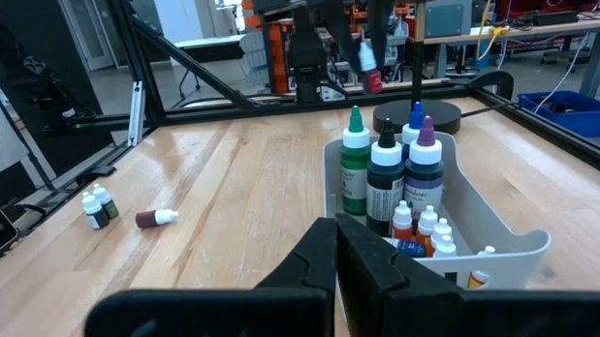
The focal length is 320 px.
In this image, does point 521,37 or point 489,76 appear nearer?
point 489,76

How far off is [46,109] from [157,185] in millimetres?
456

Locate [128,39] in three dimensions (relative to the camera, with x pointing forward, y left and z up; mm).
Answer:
(639, 350, 264)

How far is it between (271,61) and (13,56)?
6.251 ft

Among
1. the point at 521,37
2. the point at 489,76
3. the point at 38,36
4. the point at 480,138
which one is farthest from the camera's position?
the point at 38,36

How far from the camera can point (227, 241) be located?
343 mm

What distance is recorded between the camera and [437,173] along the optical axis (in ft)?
0.913

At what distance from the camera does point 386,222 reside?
1.007ft

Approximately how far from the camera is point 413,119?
0.304 metres

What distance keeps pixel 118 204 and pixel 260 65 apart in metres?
2.222

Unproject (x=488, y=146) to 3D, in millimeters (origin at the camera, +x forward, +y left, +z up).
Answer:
(468, -284, 33)

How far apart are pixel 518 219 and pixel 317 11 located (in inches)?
11.39

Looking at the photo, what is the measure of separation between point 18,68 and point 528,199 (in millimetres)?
913

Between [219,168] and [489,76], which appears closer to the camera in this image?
[219,168]

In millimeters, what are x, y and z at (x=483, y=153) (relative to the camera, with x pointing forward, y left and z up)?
(452, -267, 22)

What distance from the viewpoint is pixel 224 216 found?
386 mm

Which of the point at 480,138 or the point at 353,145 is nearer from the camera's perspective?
the point at 353,145

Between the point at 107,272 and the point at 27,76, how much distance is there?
22.82 inches

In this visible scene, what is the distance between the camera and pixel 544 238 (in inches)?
7.39

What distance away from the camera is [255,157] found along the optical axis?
526mm

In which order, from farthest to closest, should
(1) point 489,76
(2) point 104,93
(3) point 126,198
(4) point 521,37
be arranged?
(2) point 104,93 > (4) point 521,37 > (1) point 489,76 > (3) point 126,198

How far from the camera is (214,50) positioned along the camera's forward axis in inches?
145.63

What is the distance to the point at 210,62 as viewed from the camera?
3755 millimetres
